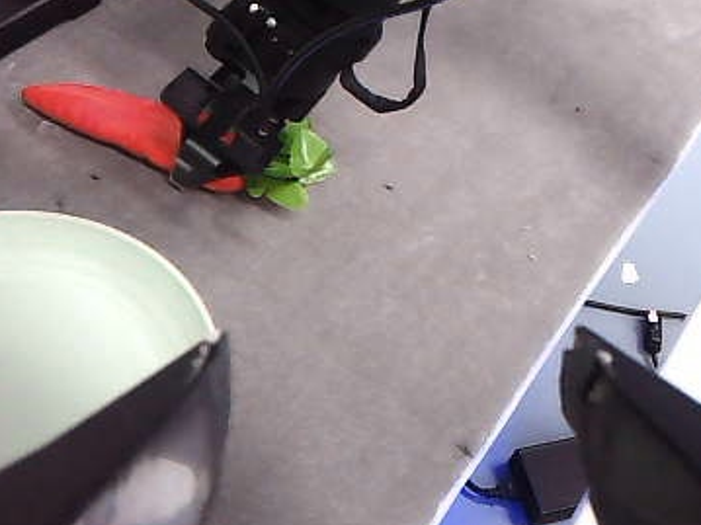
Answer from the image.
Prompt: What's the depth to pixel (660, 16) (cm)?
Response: 64.0 cm.

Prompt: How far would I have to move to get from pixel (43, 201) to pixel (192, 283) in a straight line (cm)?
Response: 9.3 cm.

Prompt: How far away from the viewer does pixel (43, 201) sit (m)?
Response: 0.483 m.

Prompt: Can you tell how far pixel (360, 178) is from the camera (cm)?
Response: 52.0 cm.

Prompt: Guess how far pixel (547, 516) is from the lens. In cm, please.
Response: 112.4 cm.

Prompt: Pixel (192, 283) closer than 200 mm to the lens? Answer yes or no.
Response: No.

